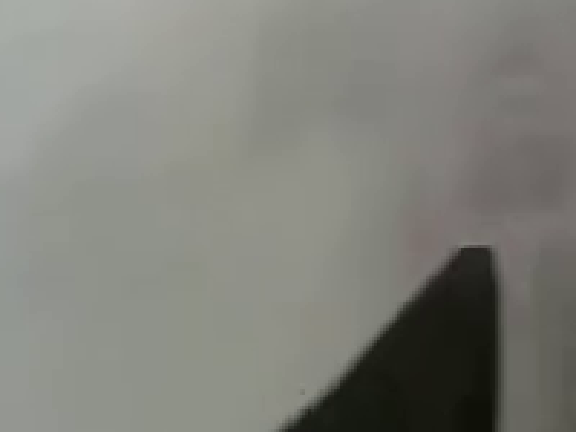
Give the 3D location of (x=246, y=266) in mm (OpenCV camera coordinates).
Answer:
(-5, 7, 134)

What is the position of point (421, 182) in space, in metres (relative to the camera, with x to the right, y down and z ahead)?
(0.018, -0.005, 0.127)

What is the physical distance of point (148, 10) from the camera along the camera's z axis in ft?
0.451

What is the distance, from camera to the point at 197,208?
0.445ft

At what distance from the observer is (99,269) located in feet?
0.455

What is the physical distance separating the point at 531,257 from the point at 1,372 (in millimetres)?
76

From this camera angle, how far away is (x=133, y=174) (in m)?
0.138

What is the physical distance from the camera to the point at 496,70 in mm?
123

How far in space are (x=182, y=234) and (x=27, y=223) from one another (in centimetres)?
2.3

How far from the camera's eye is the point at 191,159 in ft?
0.446

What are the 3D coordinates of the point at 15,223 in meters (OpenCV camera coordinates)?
(-0.038, 0.001, 0.142)

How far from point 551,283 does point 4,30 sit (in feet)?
0.284

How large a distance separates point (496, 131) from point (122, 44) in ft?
0.181

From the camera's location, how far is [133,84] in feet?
0.453

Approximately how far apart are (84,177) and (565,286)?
0.069m

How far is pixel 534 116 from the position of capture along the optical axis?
0.401 feet

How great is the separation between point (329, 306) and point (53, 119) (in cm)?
4.8

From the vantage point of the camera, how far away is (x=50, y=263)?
0.140m
